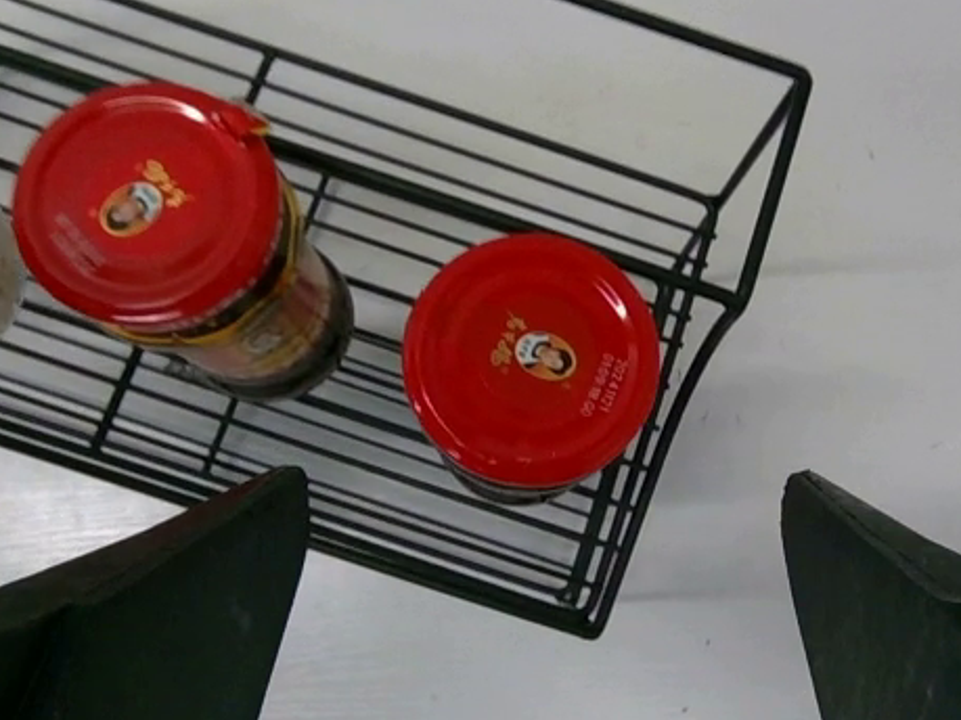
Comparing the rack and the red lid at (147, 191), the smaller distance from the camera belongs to the red lid.
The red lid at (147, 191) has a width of 7 centimeters.
